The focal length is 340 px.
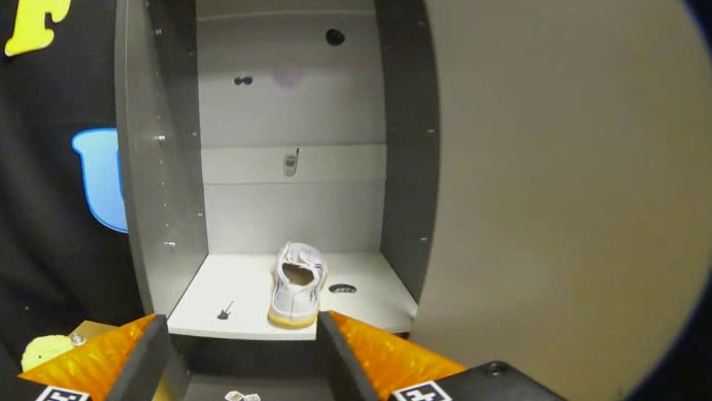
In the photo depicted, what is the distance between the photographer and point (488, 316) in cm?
28.6

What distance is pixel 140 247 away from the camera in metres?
0.33

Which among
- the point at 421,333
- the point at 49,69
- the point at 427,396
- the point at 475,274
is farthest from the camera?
the point at 49,69

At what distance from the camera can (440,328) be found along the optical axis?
0.36 m

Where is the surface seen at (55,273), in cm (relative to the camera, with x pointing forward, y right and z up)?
(61.1, -76.3, -25.4)

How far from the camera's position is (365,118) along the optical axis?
0.64 metres

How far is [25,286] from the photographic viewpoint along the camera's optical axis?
1.876ft

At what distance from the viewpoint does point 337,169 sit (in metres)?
0.65

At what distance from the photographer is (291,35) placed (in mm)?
568

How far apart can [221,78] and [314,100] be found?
0.613 ft

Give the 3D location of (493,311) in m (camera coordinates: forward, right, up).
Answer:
(0.282, 0.136, -0.116)

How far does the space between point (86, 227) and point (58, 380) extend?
2.582 ft

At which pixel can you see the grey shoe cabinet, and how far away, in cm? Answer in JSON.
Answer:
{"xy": [160, 131], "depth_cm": 38.2}

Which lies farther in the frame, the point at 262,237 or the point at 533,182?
the point at 262,237

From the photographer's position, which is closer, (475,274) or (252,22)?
(475,274)

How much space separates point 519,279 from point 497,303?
0.04 metres

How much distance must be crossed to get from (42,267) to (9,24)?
2.672ft

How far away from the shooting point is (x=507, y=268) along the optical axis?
0.892ft

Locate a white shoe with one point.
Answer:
[296, 283]
